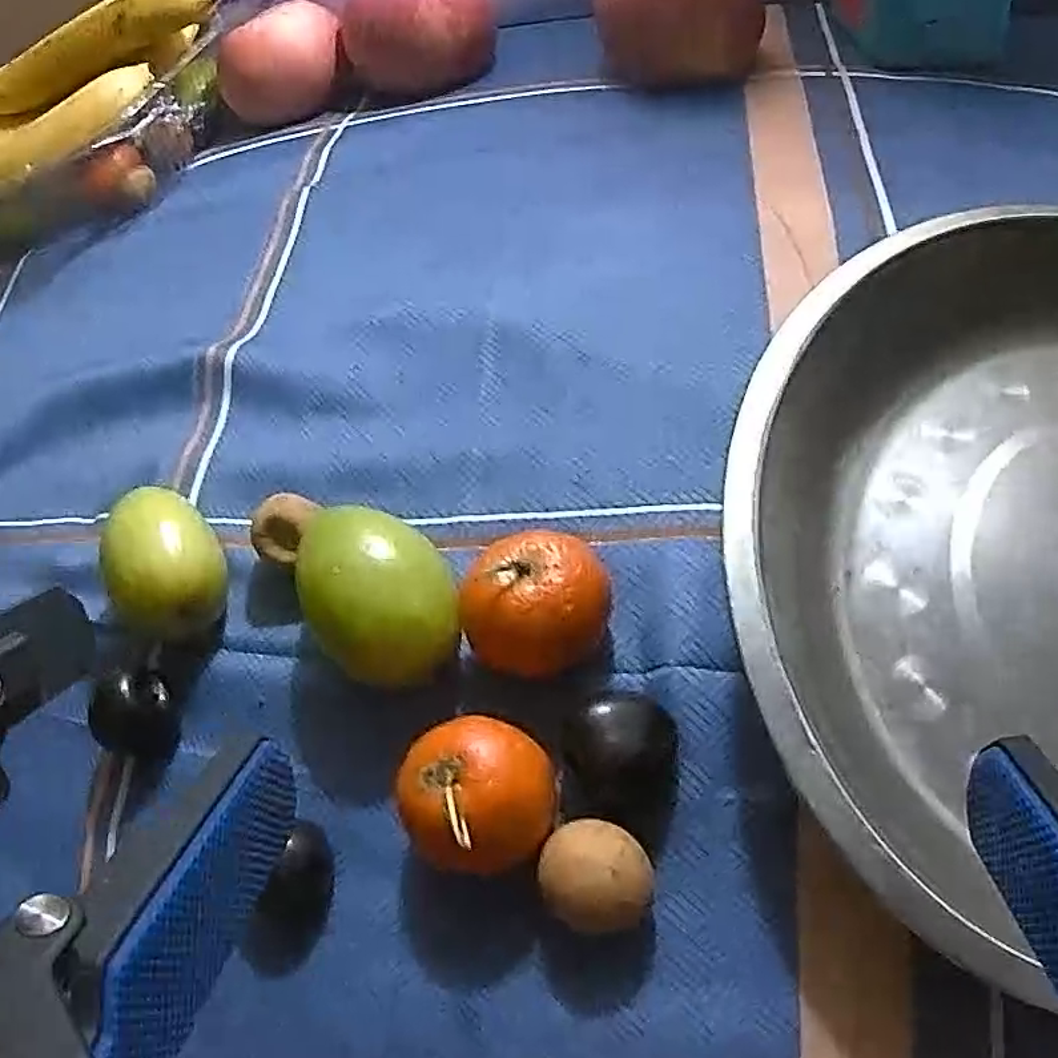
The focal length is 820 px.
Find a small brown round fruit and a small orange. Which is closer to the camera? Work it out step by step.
Small brown round fruit: at (595, 872), depth ≈ 15.7 cm
Small orange: at (535, 595), depth ≈ 18.3 cm
Depths: 15.7 < 18.3
Closer: small brown round fruit
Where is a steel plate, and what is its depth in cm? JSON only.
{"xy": [1053, 475], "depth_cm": 20.9}
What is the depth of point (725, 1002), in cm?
15.5
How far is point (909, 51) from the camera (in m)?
0.309
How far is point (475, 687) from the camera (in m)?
0.200
